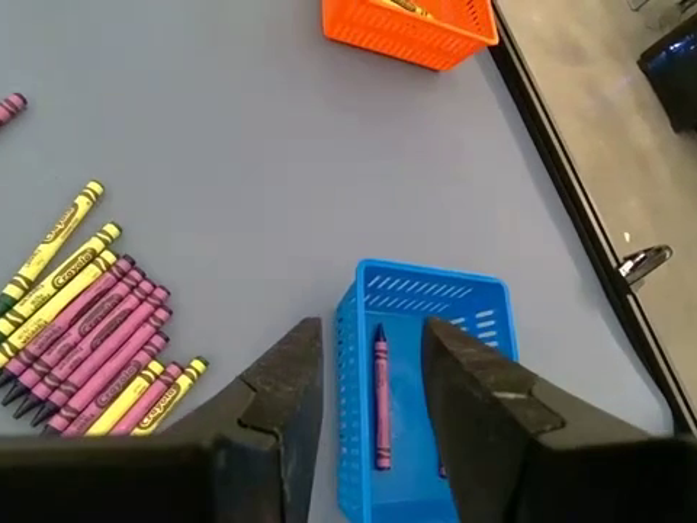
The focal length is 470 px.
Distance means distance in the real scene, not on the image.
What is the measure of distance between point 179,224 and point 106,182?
0.160 feet

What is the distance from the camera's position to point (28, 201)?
0.256m

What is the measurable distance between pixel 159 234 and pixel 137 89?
0.104 metres

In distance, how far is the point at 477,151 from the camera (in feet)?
1.412

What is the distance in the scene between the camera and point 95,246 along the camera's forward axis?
25.7 centimetres

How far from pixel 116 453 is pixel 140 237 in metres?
0.267

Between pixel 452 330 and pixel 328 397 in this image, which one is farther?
pixel 328 397

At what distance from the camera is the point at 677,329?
1.799m

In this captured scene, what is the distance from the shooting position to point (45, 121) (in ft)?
0.898

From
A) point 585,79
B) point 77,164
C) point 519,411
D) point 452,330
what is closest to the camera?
point 519,411

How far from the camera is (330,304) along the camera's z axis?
318 mm

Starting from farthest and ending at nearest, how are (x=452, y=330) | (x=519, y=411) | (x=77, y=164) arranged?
(x=77, y=164) → (x=452, y=330) → (x=519, y=411)

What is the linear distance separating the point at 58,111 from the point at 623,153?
223.9 centimetres

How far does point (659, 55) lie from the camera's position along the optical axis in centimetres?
232.2

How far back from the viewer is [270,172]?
33.1 cm

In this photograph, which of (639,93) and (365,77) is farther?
(639,93)

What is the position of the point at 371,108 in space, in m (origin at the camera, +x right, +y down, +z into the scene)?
(0.019, -0.128, 0.392)

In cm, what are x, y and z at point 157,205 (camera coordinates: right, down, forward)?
(-11.8, -3.5, 28.7)

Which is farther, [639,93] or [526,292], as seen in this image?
[639,93]

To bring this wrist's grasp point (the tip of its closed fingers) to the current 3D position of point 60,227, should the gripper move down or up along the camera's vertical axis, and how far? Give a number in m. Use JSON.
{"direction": "up", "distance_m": 0.037}

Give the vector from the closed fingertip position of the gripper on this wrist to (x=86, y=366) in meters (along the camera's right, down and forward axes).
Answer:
(-0.142, 0.036, 0.127)

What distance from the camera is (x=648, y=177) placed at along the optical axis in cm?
205.1

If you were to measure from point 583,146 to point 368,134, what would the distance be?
5.966 feet

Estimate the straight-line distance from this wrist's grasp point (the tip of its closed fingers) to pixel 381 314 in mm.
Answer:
224

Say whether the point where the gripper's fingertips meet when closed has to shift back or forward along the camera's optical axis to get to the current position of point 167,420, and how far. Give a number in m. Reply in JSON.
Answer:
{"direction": "forward", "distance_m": 0.140}

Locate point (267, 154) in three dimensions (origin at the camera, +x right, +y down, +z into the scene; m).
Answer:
(-0.058, -0.076, 0.334)

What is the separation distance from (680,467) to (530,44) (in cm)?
228.8
